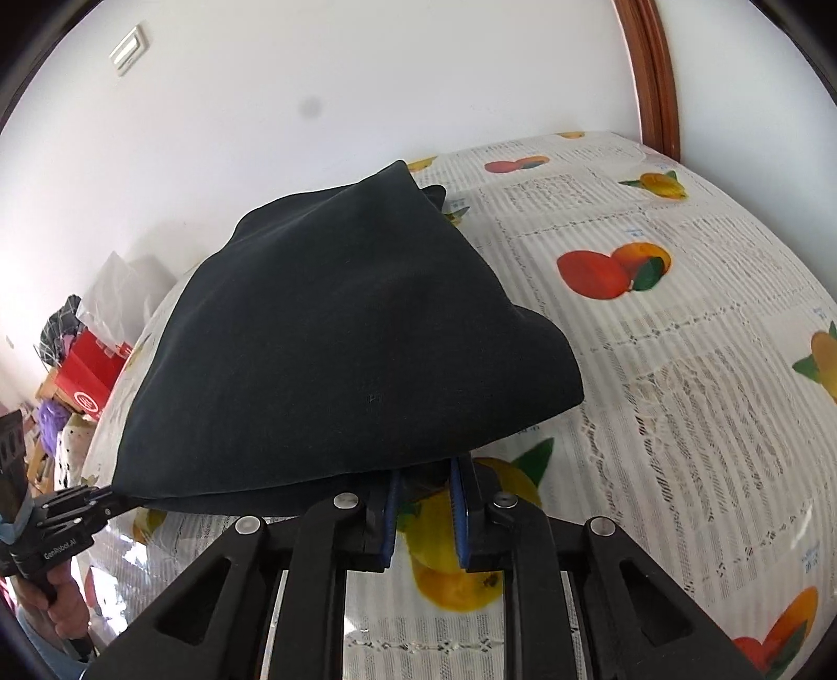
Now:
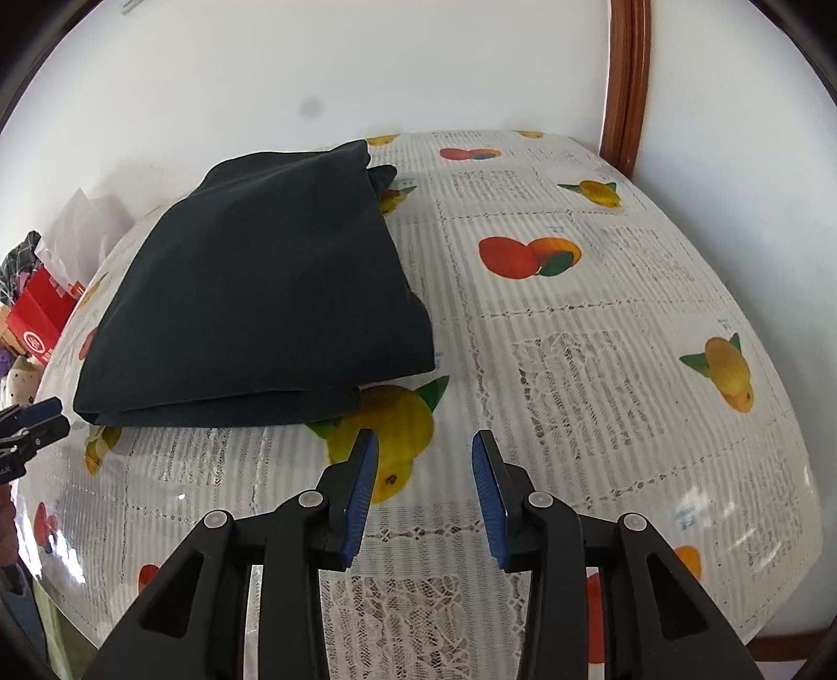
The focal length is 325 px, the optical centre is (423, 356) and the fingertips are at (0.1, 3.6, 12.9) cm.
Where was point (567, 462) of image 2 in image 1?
[699, 527]
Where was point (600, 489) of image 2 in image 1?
[733, 550]
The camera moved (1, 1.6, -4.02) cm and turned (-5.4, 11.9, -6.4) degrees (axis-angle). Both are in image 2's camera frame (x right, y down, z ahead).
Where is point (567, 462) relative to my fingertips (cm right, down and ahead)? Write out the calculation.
Same point in image 1: (699, 527)
Lens distortion: too large to triangulate
Depth by eye ≈ 14.5 cm
Right of the camera ≈ 7.2 cm
Down from the camera ≈ 5.3 cm
Offset = (right, down, depth) - fingertips = (7.2, 5.3, 14.5) - (0.1, 3.6, 12.9) = (7.1, 1.7, 1.6) cm
Between the fingers? no
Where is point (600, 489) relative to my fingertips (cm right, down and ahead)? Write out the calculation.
Same point in image 1: (733, 550)
Lens distortion: too large to triangulate
Depth by eye ≈ 13.5 cm
Right of the camera ≈ 8.8 cm
Down from the camera ≈ 6.6 cm
Offset = (right, down, depth) - fingertips = (8.8, 6.6, 13.5) - (0.1, 3.6, 12.9) = (8.7, 3.0, 0.6) cm
Between the fingers? no
